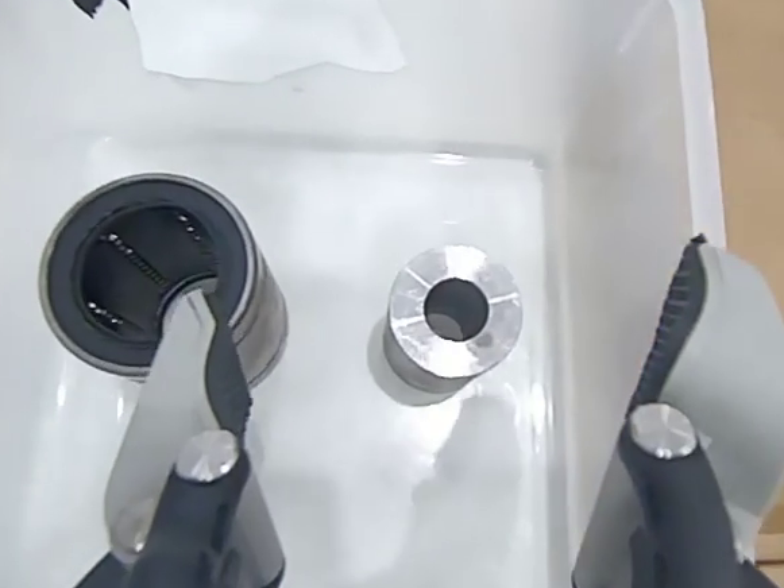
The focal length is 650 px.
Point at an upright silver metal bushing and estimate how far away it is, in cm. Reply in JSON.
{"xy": [409, 306], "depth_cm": 18.2}
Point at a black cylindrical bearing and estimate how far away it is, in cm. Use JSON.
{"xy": [107, 246], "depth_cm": 16.4}
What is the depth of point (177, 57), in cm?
19.3
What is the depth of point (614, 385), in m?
0.196
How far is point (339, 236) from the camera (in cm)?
23.8
